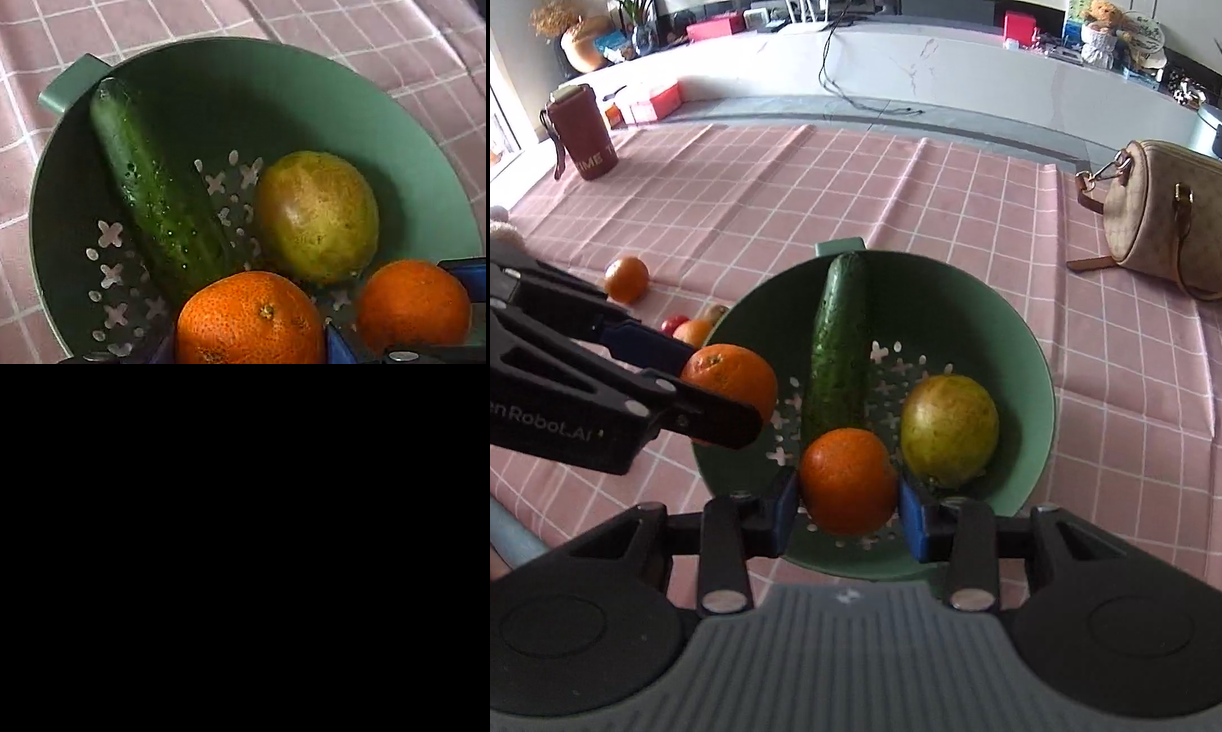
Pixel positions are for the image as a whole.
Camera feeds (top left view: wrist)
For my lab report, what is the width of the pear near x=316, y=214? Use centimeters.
5.9 cm

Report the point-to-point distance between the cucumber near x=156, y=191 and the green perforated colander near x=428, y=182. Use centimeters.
13.5 cm

